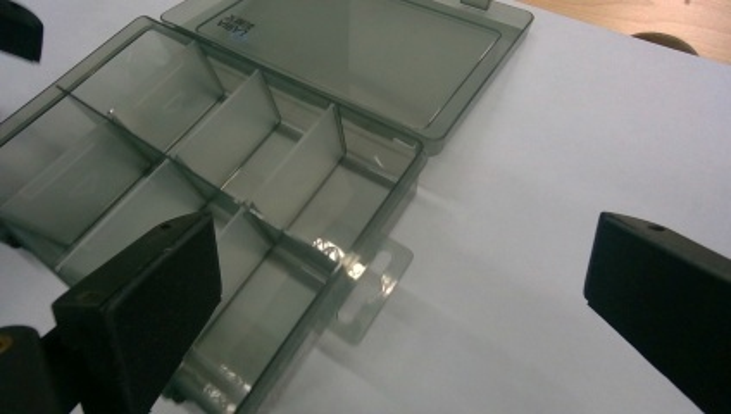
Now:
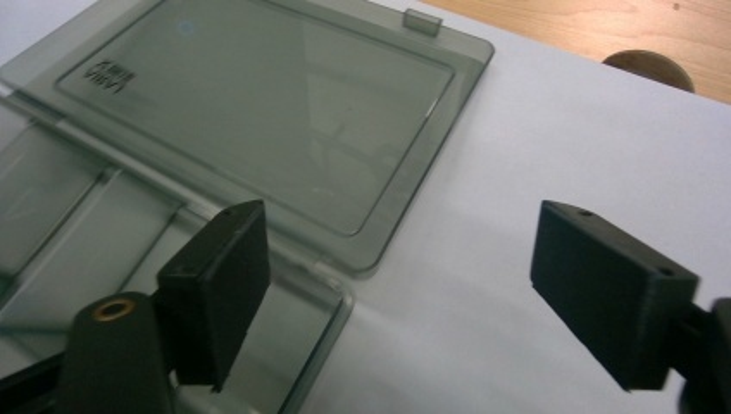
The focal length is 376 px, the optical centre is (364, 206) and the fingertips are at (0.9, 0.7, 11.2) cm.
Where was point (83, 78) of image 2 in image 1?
[217, 25]
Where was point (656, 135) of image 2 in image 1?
[665, 83]
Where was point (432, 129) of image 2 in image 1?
[482, 70]
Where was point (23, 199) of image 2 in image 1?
[176, 97]
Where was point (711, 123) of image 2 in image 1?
[712, 76]
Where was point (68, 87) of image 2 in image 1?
[205, 31]
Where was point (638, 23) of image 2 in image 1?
[654, 13]
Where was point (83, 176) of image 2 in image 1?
[212, 93]
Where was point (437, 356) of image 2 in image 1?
[482, 226]
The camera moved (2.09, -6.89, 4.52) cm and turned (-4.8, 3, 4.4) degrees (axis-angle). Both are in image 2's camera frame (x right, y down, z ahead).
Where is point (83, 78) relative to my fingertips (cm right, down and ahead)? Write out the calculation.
In image 1: (217, 25)
Lens distortion: small
With the camera's turn undone = (217, 25) rotated by (4.8, -3, -4.4) degrees = (171, -7)
Shift in x = 171 - 83 = 88 px
Pixels from centre = 171 - 364 = -193 px
Depth = (focal length × move right - pixels from centre × move ahead) / shift = (376 × 2.09 - (-193) × 4.52) / 88 = (785.84 - (-872.36)) / 88 = 1658.2 / 88 = 18.8 cm
Right of the camera ≈ -14.2 cm
Down from the camera ≈ -6.5 cm
From the fingertips = (right, down, depth) - fingertips = (-14.2, -6.5, 18.8) - (0.9, 0.7, 11.2) = (-15.1, -7.2, 7.6) cm
Between the fingers? no
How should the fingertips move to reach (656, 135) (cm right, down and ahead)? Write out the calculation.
In image 1: (665, 83)
Lens distortion: small
With the camera's turn undone = (665, 83) rotated by (4.8, -3, -4.4) degrees = (632, 31)
Shift in y = 31 - 135 = -104 px
Pixels from centre = 31 - 206 = -175 px
Depth = (focal length × move down - pixels from centre × move ahead) / shift = (376 × (-6.89) - (-175) × 4.52) / (-104) = (-2590.64 - (-791)) / (-104) = -1799.64 / (-104) = 17.3 cm
Right of the camera = (x - centre x) × depth / focal length = (656 - 364) × 17.3 / 376 = 13.4 cm
Down from the camera = (y - centre y) × depth / focal length = (135 - 206) × 17.3 / 376 = -3.3 cm
From the fingertips = (right, down, depth) - fingertips = (13.4, -3.3, 17.3) - (0.9, 0.7, 11.2) = (12.5, -4.0, 6.1) cm
Between the fingers? no
